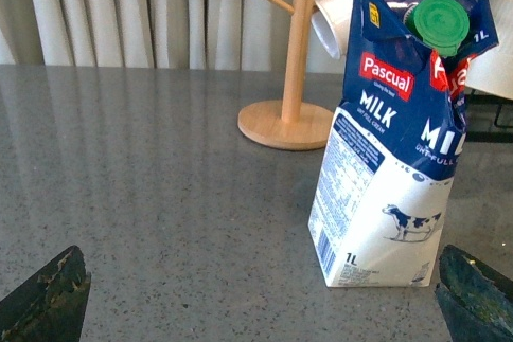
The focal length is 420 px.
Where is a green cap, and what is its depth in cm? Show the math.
Position in the image: (440, 19)
Edges: (419, 2), (461, 41)
Size in pixels = √((461 - 419)² + (41 - 2)²) = 57 px
Real size ≈ 3.0 cm
Distance from the camera = focal length × real size / size in pixels = 420 × 3.0 / 57 = 22.1 cm
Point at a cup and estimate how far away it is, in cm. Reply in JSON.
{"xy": [503, 72], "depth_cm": 44.5}
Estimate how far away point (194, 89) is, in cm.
64.8
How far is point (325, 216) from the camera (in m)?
0.31
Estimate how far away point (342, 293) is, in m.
0.29
